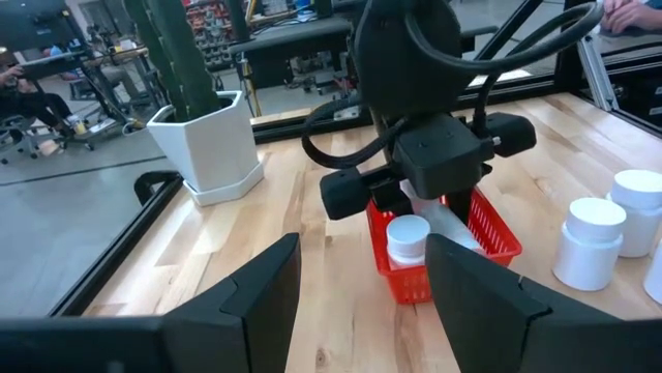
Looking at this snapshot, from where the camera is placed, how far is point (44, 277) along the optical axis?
1840 mm

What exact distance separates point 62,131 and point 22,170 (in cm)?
54.8

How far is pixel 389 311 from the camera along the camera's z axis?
0.300 metres

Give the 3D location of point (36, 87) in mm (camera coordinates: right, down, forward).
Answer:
(-2989, -1018, 3333)

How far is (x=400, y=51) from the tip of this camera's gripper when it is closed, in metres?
0.133

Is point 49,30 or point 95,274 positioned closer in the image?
point 95,274

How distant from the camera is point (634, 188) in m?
0.271

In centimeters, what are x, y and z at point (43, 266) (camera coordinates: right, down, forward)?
(-168.7, 45.2, 192.8)

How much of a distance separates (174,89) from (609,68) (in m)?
0.742

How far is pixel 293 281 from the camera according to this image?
0.298ft

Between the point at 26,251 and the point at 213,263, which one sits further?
the point at 26,251

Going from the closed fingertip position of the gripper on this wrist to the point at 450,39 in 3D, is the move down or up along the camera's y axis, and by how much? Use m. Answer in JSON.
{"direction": "up", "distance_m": 0.105}

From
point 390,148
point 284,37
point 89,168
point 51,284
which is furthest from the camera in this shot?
point 89,168

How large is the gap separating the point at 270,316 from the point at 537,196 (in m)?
0.407

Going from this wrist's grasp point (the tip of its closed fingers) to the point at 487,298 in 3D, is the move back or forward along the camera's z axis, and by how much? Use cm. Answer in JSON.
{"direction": "back", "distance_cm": 3.9}

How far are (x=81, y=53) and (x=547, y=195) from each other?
14.036 feet

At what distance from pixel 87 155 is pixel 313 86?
244.9 centimetres

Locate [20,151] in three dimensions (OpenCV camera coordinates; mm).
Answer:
(-3361, -397, 3552)

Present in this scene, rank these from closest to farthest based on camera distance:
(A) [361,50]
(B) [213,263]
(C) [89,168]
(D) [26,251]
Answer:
(A) [361,50] < (B) [213,263] < (D) [26,251] < (C) [89,168]

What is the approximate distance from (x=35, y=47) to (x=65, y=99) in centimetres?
52.5

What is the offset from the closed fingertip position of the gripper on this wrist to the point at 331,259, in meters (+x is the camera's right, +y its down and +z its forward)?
(-0.013, 0.059, 0.261)

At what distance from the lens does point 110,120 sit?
3.609m

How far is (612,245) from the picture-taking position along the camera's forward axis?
0.833 ft

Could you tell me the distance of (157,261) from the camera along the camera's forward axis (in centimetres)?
42.6

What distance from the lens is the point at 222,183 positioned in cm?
50.8

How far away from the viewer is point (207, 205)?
0.521 metres
